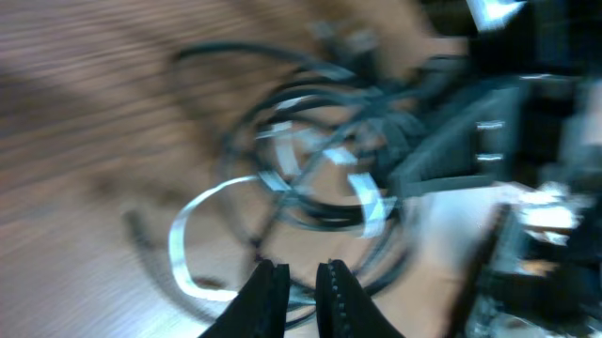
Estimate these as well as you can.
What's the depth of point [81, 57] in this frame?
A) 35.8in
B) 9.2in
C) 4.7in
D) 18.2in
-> B
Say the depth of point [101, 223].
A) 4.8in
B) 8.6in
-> B
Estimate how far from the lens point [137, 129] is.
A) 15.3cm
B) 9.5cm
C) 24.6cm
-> C
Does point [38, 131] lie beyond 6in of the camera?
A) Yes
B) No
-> A
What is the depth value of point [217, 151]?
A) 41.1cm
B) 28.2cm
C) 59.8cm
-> B
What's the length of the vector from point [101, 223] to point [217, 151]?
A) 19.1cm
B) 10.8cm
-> B
